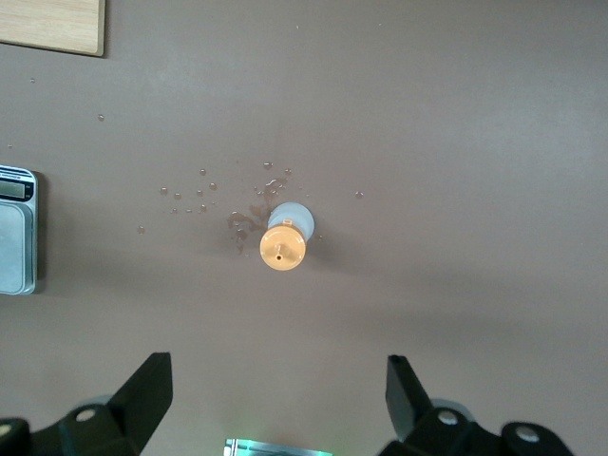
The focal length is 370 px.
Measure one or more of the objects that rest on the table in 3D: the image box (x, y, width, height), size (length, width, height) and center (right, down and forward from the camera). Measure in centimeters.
bottle with orange cap: [260, 202, 54, 69], [6.1, 5.7, 17.2], [-1.7, 0.3, 49.4] cm

